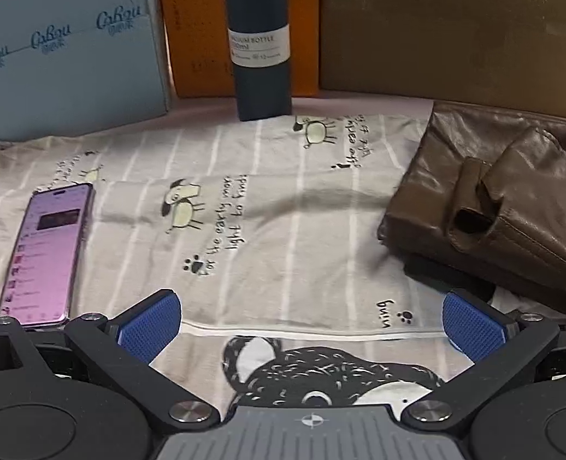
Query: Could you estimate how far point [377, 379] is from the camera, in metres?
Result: Somewhere near 0.24m.
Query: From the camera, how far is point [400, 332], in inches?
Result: Estimated at 10in.
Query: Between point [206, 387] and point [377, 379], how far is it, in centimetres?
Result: Roughly 11cm in a straight line.
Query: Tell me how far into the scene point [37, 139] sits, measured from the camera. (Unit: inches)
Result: Around 18in.
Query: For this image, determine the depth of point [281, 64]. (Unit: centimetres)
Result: Depth: 41cm.
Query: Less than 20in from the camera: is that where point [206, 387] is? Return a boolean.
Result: true
